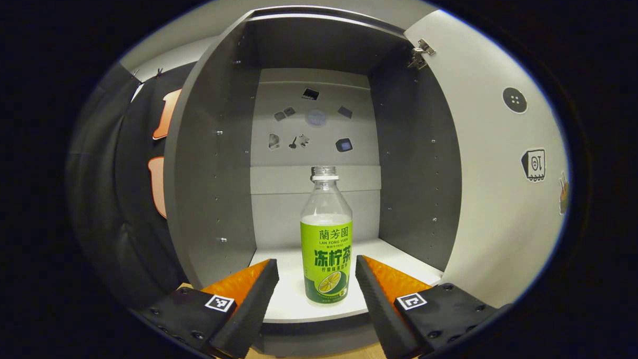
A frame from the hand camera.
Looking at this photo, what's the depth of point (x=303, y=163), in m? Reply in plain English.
From where the picture was taken, point (x=303, y=163) is about 0.410 m away.
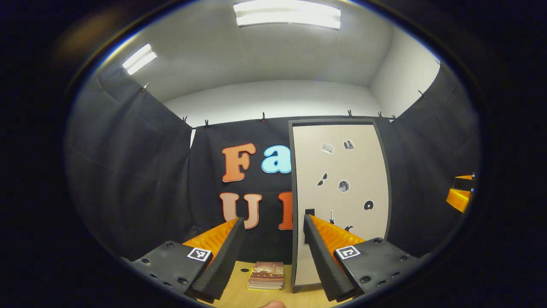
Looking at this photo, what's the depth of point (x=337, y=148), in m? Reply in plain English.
From where the picture was taken, point (x=337, y=148) is about 0.454 m away.
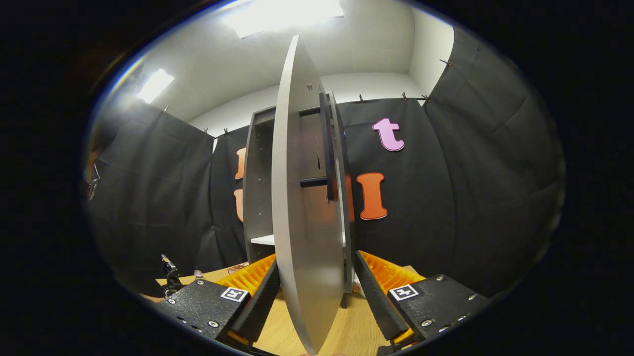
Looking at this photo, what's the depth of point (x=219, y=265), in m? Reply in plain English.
From where the picture was taken, point (x=219, y=265) is about 0.824 m away.
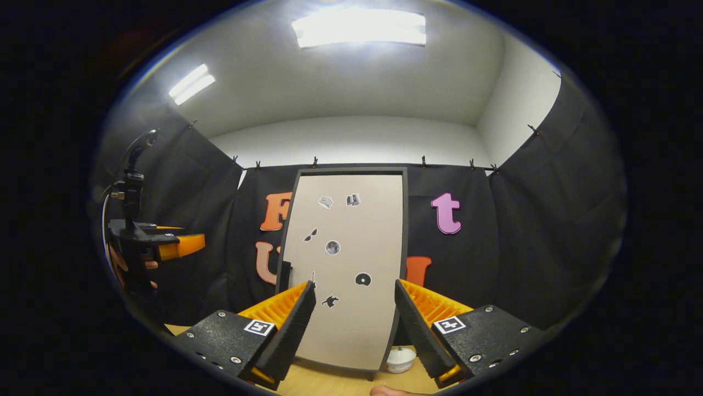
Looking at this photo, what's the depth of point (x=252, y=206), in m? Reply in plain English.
From where the picture was taken, point (x=252, y=206) is about 1.045 m away.
